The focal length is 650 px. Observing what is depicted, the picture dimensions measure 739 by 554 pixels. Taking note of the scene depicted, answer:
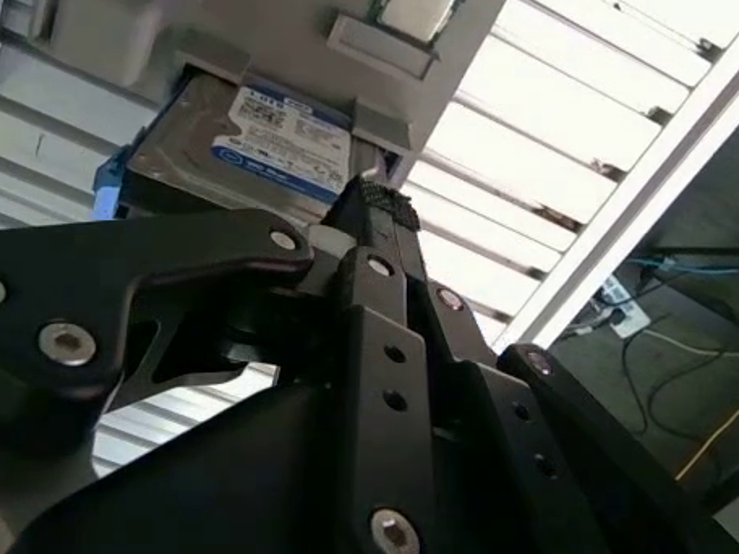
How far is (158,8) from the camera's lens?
20.2 cm

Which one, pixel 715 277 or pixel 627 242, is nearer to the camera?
pixel 627 242

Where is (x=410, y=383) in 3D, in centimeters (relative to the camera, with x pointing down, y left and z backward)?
(1.5, -0.6, -9.0)

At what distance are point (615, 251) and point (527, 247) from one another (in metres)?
0.055

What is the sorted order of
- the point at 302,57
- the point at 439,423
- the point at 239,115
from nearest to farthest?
the point at 439,423, the point at 239,115, the point at 302,57

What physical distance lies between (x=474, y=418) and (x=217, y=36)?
295 millimetres

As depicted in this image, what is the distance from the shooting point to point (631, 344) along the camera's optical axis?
5.054 feet

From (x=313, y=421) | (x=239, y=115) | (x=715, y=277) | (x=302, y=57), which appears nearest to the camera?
(x=313, y=421)

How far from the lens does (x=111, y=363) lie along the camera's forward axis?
71 mm

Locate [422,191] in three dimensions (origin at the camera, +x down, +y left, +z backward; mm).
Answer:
(-52, -32, -394)

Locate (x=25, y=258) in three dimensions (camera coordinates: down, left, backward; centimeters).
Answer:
(-0.2, 4.3, -7.7)

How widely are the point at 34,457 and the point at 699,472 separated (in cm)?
199.6

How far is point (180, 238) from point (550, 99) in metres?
0.310

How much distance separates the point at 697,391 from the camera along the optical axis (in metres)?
1.617

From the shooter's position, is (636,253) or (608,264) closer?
(608,264)

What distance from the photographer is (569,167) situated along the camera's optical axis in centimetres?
38.6

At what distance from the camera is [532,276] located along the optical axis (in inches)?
16.99

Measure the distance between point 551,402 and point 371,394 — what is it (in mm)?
42

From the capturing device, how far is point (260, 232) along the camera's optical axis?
11.0 centimetres

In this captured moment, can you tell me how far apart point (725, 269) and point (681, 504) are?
4.405ft

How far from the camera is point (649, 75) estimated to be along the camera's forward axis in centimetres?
35.6

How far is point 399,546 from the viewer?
6.4cm

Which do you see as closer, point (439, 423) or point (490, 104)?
point (439, 423)
